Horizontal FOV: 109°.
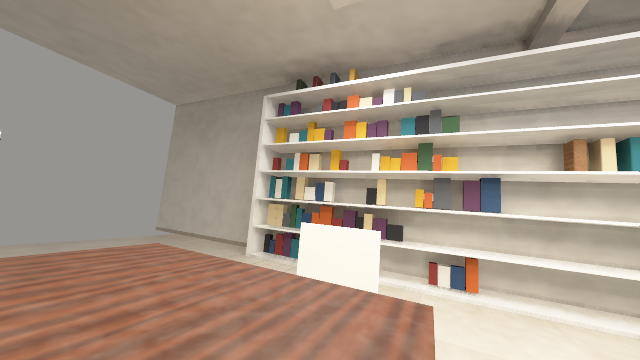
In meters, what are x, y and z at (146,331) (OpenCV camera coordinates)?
(-0.245, 0.214, 0.326)

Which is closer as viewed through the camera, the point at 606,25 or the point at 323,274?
the point at 323,274

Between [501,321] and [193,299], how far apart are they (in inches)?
115.62

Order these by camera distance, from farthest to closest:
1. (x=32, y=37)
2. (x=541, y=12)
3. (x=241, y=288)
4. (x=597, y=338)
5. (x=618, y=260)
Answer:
(x=32, y=37) → (x=541, y=12) → (x=618, y=260) → (x=597, y=338) → (x=241, y=288)

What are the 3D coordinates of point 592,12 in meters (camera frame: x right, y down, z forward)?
(3.353, -2.061, 2.847)

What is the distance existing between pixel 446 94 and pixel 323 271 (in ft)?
11.895

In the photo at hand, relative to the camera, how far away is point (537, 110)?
3131 mm

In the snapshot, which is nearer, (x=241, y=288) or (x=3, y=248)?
(x=241, y=288)

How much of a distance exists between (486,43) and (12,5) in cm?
715.9

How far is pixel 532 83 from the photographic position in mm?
3196

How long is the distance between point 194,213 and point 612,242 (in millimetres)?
7234

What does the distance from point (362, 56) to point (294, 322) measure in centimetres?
438.9

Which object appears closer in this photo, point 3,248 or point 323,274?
point 323,274

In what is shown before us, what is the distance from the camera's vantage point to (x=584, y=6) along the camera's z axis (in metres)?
2.778

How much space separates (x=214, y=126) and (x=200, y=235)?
8.996 feet

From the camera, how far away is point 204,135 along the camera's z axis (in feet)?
19.902

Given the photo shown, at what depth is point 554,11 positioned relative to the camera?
267.9 cm

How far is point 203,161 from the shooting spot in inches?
233.77

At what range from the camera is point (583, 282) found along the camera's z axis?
2.717m

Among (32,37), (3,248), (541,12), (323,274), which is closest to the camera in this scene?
(323,274)

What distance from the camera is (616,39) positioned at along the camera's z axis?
2452 mm

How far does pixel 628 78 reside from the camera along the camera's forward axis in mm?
2375

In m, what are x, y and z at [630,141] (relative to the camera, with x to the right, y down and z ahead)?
(3.281, -0.407, 2.445)
